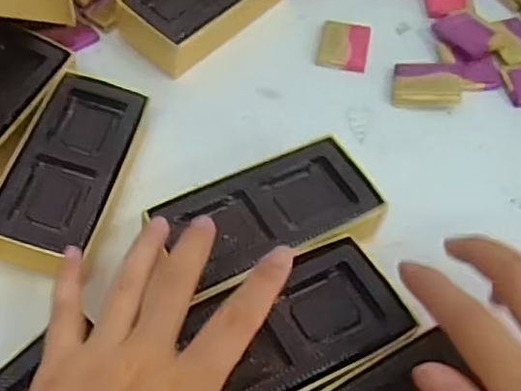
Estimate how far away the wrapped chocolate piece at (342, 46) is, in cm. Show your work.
Endpoints: (318, 42), (368, 51)
Real span ≈ 3.4 cm
Apparent span = √((368 − 318)² + (51 − 42)²) = 51 px
Focal length ≈ 620 px
Depth = focal length × real span ÷ apparent span = 620 × 3.4 ÷ 51 = 41.3 cm
